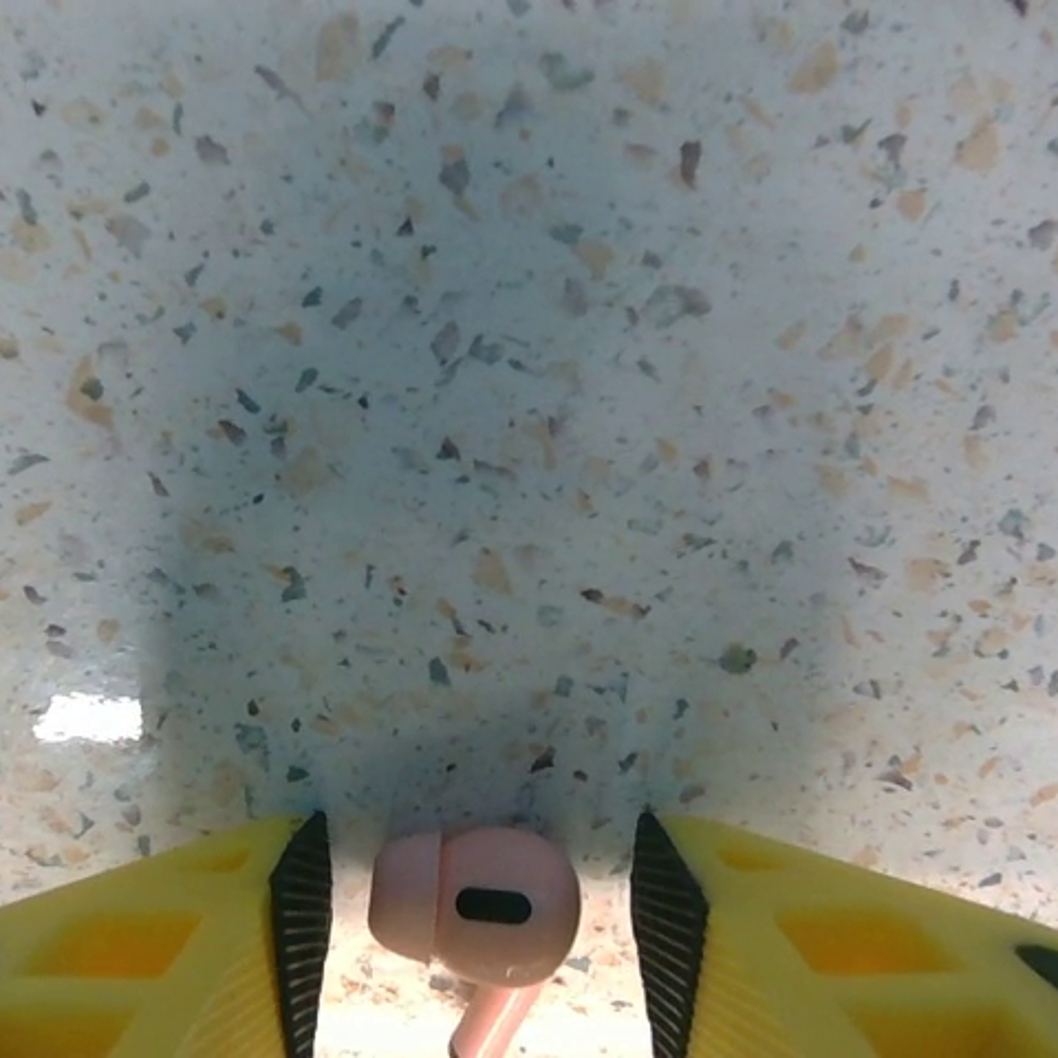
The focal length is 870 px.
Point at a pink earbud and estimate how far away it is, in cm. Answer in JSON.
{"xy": [472, 904], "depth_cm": 8.4}
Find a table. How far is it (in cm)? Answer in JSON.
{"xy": [466, 331], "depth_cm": 7.7}
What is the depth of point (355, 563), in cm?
8.4
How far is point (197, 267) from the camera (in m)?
0.075
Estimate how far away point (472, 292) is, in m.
0.076
